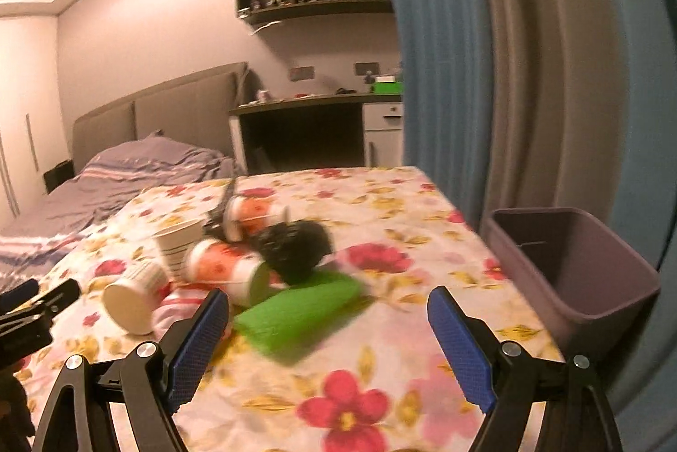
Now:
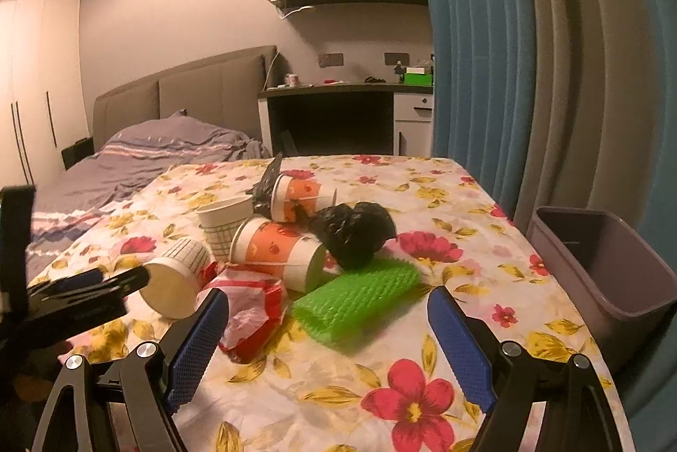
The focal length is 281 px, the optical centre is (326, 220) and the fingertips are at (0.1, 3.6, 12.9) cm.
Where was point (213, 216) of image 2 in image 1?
[167, 239]
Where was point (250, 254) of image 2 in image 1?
[198, 274]
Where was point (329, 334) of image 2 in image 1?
[267, 346]
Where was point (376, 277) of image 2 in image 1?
[314, 291]
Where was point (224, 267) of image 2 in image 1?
[176, 286]
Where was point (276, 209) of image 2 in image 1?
[229, 230]
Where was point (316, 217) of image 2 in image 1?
[255, 236]
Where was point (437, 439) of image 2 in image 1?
[369, 448]
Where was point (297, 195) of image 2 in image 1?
[248, 215]
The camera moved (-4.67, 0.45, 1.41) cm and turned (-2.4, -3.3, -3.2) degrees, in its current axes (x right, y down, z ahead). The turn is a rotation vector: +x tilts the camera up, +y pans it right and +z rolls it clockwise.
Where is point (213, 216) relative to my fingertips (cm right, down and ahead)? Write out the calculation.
In image 1: (167, 239)
Lens distortion: too large to triangulate
Depth: about 27.3 cm
Right of the camera: about -11.7 cm
Down from the camera: about -0.4 cm
From the fingertips = (right, down, depth) - fingertips = (-11.7, -0.4, 27.3) - (0.1, 3.6, 12.9) = (-11.8, -4.0, 14.4) cm
Between the fingers? no
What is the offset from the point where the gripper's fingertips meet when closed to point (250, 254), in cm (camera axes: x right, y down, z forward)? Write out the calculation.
In image 1: (198, 274)
Lens distortion: too large to triangulate
Depth: about 26.3 cm
Right of the camera: about -7.3 cm
Down from the camera: about 3.3 cm
From the fingertips = (right, down, depth) - fingertips = (-7.3, 3.3, 26.3) - (0.1, 3.6, 12.9) = (-7.4, -0.3, 13.4) cm
Between the fingers? no
